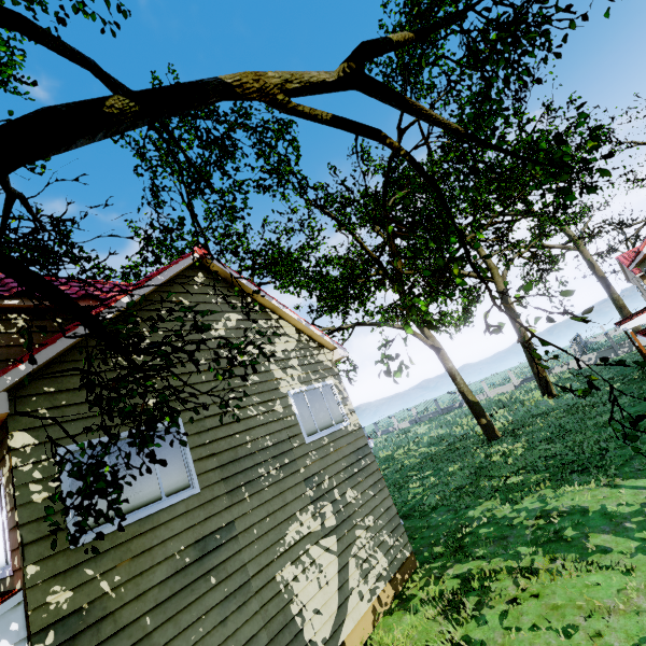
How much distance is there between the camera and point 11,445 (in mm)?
4854

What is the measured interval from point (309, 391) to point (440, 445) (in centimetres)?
1926

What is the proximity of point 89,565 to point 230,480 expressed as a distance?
250 cm

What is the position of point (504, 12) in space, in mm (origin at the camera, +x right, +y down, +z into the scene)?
(2309, -3955, 4316)

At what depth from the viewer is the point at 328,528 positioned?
8.06 meters

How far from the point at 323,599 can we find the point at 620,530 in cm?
648

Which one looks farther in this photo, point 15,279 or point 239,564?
point 239,564

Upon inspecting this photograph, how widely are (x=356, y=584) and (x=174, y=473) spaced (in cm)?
494

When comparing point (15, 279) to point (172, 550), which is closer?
point (15, 279)

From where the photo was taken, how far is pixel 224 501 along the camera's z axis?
6.63m

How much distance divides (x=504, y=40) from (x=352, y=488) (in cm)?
935

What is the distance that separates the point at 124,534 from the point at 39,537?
3.52ft

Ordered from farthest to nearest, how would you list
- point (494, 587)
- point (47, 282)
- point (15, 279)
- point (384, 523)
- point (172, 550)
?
1. point (384, 523)
2. point (494, 587)
3. point (172, 550)
4. point (47, 282)
5. point (15, 279)

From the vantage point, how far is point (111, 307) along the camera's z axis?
325 centimetres

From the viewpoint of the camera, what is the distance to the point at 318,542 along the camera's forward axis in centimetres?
769

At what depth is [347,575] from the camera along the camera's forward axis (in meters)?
7.82

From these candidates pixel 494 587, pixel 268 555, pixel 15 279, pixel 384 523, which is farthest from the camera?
pixel 384 523

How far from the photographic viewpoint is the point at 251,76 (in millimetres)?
2279

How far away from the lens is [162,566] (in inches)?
215

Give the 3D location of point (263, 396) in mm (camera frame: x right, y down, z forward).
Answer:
(-1468, 1806, 8478)

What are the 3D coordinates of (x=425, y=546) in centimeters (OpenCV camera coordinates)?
(309, 673, 1055)

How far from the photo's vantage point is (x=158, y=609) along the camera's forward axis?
17.1 ft

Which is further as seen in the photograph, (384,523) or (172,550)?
(384,523)
